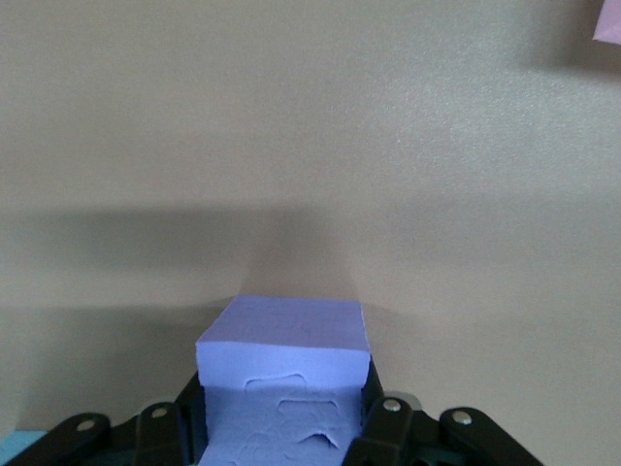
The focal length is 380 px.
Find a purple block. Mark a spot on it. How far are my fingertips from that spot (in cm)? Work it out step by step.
Where the fingertips would meet: pixel (287, 371), depth ≈ 16.4 cm
Purple block: pixel (283, 361), depth ≈ 12.8 cm
Ahead = object depth - fingertip depth = 12.8 - 16.4 = -3.6 cm
Right of the fingertips ≈ 0.1 cm
Down from the fingertips ≈ -1.6 cm
Distance = sqrt(ahead^2 + right^2 + down^2) = sqrt((-3.6)^2 + 0.1^2 + (-1.6)^2) = 3.9 cm
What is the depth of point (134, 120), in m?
0.172
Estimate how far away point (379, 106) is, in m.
0.164
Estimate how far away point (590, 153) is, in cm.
16.1
